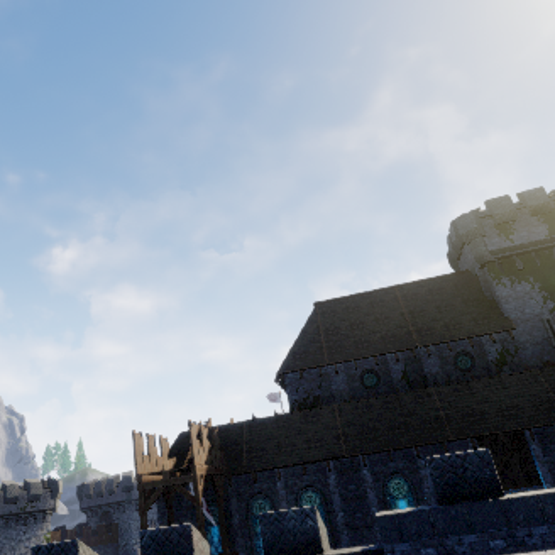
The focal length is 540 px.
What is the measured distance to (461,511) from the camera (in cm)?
1182

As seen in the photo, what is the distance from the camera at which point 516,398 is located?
33.2m

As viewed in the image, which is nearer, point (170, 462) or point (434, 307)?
point (170, 462)

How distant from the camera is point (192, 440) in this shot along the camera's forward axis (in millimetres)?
27523

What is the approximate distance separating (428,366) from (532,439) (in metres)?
7.26

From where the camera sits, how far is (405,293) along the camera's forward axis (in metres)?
41.3

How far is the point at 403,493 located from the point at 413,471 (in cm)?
134

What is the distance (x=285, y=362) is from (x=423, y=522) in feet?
87.8

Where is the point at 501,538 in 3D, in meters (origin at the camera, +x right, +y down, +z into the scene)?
(4.33, 5.15, 11.56)

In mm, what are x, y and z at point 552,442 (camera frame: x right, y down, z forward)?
(14586, 8855, 31678)

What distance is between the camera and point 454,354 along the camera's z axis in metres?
36.9

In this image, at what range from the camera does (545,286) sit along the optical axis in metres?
37.5

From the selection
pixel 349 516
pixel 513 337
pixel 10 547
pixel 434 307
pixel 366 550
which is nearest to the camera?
pixel 366 550

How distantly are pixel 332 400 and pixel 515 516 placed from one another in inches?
1015

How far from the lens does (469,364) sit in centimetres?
3675

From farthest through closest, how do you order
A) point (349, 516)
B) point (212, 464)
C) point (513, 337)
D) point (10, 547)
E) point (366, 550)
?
point (10, 547), point (513, 337), point (349, 516), point (212, 464), point (366, 550)

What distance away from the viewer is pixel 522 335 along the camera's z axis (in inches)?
1443

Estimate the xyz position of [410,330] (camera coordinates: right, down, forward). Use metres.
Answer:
(8.73, 3.56, 38.22)

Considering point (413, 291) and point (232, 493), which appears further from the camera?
point (413, 291)

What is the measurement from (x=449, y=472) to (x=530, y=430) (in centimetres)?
2164

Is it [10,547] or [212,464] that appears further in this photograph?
[10,547]

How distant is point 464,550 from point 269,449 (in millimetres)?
23422

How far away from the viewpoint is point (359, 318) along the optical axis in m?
40.3
